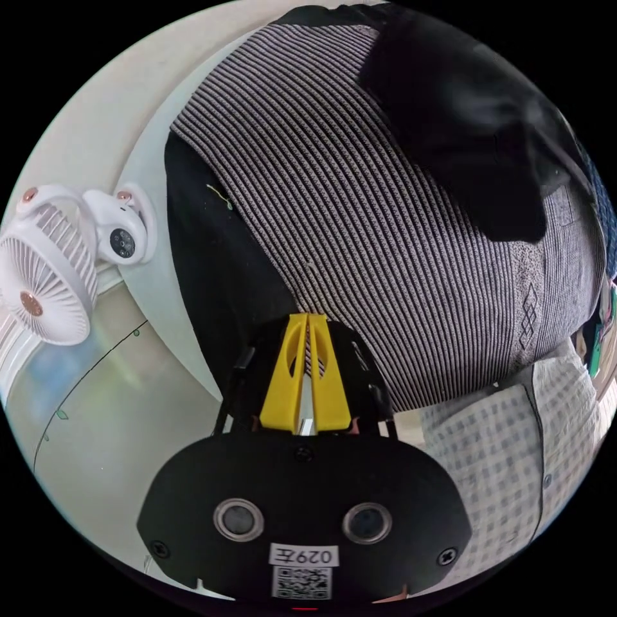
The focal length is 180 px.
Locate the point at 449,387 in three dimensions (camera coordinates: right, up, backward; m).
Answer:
(0.191, -0.104, -0.197)

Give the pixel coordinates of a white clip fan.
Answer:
(45, 289)

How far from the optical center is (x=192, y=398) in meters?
0.385

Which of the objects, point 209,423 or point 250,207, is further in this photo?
point 209,423

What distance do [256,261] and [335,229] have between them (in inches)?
2.69

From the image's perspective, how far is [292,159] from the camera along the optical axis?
0.354 ft

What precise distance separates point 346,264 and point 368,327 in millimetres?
68

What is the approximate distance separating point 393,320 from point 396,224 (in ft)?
0.289

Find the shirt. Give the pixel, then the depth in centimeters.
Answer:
(386, 212), 11.8 centimeters

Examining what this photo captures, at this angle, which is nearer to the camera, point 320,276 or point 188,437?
point 320,276

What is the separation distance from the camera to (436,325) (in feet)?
0.518

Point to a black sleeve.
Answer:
(475,142)

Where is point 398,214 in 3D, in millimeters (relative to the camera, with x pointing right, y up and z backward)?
(65, 75, -116)

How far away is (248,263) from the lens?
5.39 inches

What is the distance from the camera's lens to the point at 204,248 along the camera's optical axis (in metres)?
0.147

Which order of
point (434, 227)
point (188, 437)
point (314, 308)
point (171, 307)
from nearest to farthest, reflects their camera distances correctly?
1. point (434, 227)
2. point (314, 308)
3. point (171, 307)
4. point (188, 437)

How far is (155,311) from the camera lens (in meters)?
0.269

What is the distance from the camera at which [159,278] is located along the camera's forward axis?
215 millimetres

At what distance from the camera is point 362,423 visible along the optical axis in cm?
6.0
